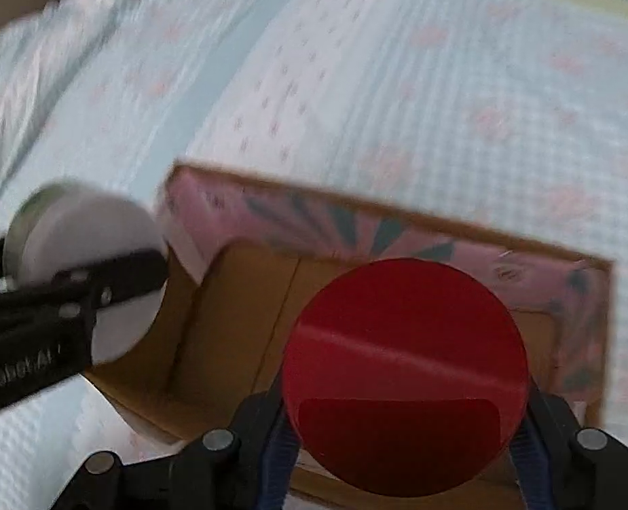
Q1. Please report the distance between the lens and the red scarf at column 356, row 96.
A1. I can't find the red scarf in this picture.

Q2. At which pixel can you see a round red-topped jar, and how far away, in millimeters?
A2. column 405, row 373, 74 millimeters

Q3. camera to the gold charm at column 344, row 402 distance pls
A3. I can't see the gold charm here.

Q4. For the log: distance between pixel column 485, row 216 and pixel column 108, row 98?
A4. About 528 millimeters

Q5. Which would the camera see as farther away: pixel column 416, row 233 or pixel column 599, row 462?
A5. Pixel column 416, row 233

